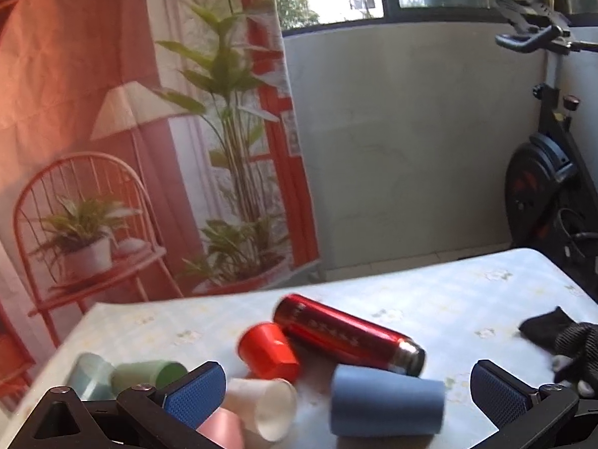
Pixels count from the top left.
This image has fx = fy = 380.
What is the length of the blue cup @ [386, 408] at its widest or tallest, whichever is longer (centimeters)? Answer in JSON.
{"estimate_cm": 10.3}
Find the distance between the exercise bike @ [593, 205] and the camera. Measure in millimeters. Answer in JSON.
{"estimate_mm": 871}
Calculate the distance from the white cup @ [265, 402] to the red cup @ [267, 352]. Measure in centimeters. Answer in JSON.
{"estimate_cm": 7.5}
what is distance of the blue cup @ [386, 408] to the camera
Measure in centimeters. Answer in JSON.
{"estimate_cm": 31.9}
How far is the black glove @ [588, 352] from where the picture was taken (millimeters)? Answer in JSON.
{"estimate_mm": 345}
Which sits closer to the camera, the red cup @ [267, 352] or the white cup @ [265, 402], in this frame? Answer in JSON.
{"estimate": "white cup"}
